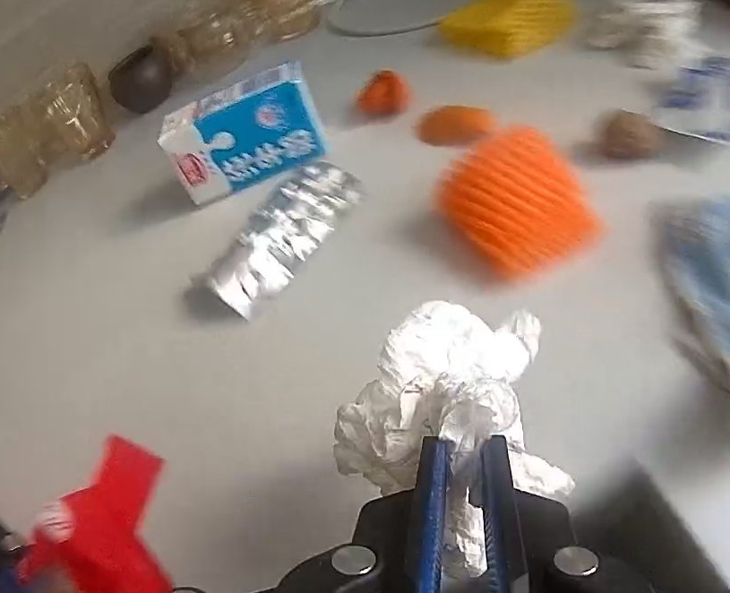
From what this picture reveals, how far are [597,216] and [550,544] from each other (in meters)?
0.239

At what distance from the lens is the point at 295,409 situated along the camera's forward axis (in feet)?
0.884

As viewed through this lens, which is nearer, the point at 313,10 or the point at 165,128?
the point at 165,128

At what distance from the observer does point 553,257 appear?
0.269 metres

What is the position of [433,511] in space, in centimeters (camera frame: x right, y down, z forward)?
(1.1, 3.7, 9.1)

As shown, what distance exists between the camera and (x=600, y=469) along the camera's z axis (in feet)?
0.670

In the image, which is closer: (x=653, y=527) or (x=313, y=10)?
(x=653, y=527)

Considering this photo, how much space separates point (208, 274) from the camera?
0.321 meters

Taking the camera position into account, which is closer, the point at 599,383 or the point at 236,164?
the point at 599,383

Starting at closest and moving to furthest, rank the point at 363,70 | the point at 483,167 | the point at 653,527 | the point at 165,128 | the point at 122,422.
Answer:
the point at 653,527 < the point at 483,167 < the point at 122,422 < the point at 165,128 < the point at 363,70

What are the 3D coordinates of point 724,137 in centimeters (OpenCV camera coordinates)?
(20.9, -9.9, 26.9)

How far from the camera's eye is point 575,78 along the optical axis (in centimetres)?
36.5

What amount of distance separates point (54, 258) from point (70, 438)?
0.659 feet

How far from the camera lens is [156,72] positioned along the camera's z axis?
0.522 meters

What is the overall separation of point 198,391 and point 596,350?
0.689ft

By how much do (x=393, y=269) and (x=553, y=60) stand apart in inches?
9.01

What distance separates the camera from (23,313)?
411mm

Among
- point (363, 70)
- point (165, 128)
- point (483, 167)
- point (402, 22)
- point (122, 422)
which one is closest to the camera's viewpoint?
point (483, 167)

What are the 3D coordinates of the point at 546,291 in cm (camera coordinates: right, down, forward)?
(9.0, -0.3, 26.4)

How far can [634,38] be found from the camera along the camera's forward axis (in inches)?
14.17

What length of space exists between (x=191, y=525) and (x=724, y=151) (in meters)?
0.371

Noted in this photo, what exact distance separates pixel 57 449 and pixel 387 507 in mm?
301

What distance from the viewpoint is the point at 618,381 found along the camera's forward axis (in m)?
0.224
